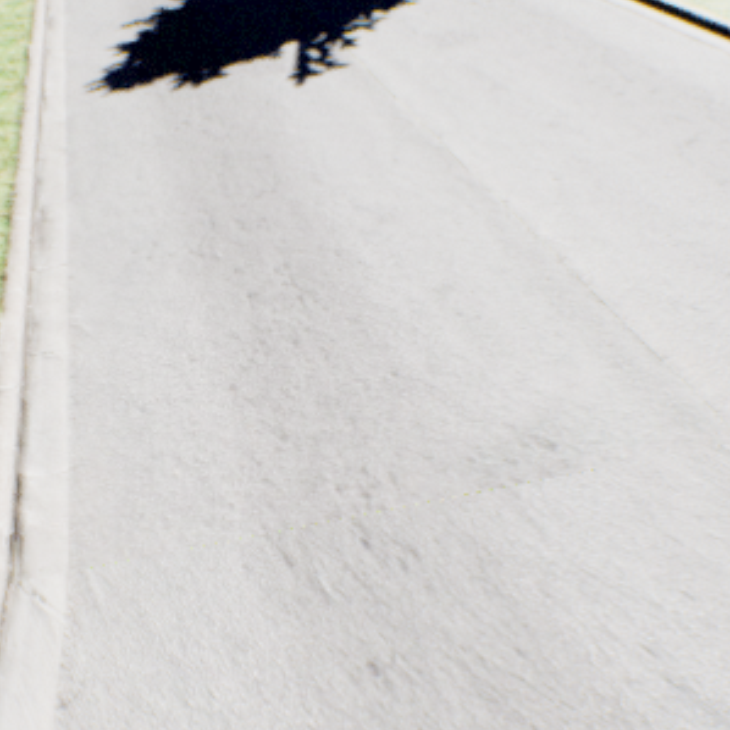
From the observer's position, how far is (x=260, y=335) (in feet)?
19.5

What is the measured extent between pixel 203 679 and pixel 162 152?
21.5 ft

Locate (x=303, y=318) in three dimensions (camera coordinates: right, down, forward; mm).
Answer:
(-513, -362, 6123)

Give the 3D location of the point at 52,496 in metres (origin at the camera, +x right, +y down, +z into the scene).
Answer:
(-1.96, 0.83, 4.60)

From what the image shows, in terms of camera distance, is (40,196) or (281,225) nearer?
(281,225)

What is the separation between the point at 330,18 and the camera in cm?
1257

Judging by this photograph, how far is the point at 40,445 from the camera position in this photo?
16.2ft

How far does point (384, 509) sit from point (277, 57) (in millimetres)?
8483

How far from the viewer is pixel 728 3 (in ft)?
38.7

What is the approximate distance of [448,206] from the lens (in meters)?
7.55

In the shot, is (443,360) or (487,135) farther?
(487,135)

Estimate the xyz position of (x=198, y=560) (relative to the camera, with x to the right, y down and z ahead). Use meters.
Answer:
(-0.95, 1.10, 4.28)

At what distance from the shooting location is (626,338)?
19.5ft

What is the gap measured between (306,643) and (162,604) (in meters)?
0.80

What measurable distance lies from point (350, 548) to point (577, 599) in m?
1.16

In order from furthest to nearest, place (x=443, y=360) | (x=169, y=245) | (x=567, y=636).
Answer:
(x=169, y=245)
(x=443, y=360)
(x=567, y=636)

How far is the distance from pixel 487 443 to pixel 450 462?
0.29m

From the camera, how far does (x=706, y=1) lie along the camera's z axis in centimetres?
1194

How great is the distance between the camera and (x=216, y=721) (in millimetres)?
3541

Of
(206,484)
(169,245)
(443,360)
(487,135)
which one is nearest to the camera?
(206,484)

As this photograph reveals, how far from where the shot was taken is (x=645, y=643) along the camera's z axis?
403 cm

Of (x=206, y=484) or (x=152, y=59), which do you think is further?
(x=152, y=59)

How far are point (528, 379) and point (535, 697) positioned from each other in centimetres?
232
